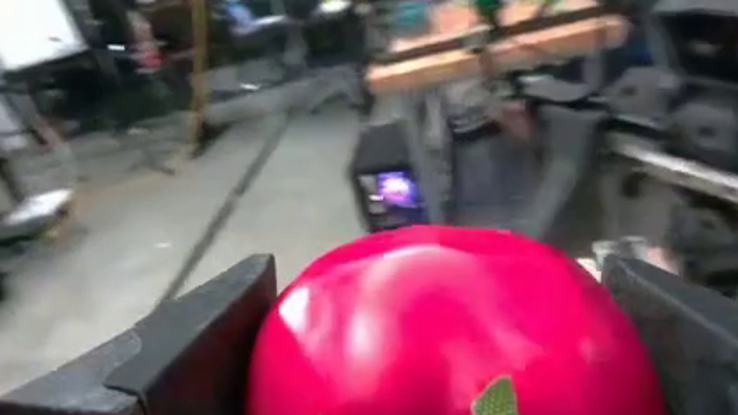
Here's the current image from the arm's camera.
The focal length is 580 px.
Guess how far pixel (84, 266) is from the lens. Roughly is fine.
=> Depth: 313 centimetres.
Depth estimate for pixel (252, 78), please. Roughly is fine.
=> Somewhere near 438 centimetres.
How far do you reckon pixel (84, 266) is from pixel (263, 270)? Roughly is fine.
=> They're about 339 centimetres apart.
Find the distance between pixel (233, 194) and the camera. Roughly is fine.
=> Around 342 centimetres.
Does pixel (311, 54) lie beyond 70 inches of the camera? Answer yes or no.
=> Yes.
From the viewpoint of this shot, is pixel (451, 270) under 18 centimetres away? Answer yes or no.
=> Yes.
